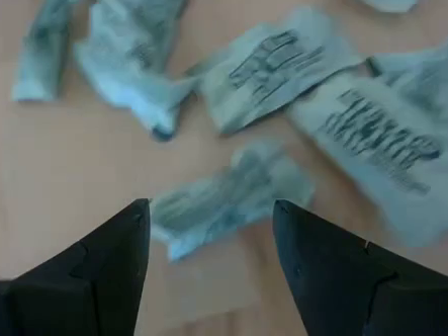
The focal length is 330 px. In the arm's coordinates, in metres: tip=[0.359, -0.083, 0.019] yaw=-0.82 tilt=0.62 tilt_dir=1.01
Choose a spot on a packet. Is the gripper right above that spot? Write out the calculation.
Packet: at (286, 56)
Where the gripper would land: (215, 216)
Error right in the picture: about 0.029 m
Error up in the picture: about 0.059 m
Picture right, in the arm's axes = (cos(yaw), sin(yaw)) = (cos(-0.82), sin(-0.82)) = (0.682, -0.731)
Picture up, in the arm's axes = (-sin(yaw), cos(yaw)) = (0.731, 0.682)
Move = error right * picture right + error up * picture up = 0.029 * (0.682, -0.731) + 0.059 * (0.731, 0.682) = (0.063, 0.019) m
Target = tip + move = (0.359, -0.083) + (0.063, 0.019) = (0.422, -0.064) m
Distance to move = sqrt(0.063^2 + 0.019^2) = 0.066 m
Lined up (within 0.02 m)? 0.066 >= 0.02, so no
